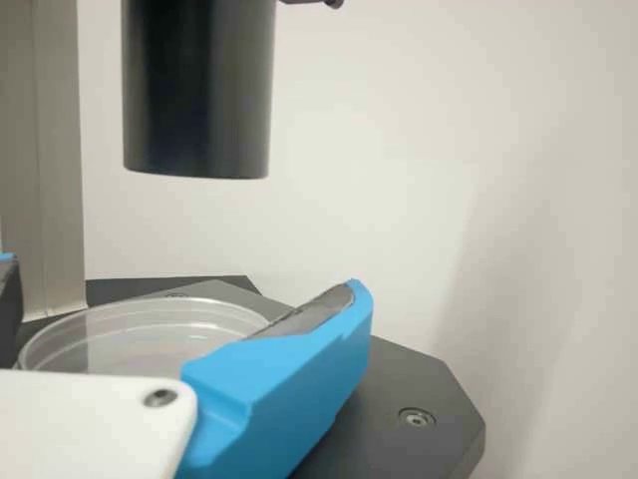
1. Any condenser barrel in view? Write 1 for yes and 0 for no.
1
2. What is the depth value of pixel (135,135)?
5.1 inches
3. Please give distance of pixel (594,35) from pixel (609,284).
5.9 inches
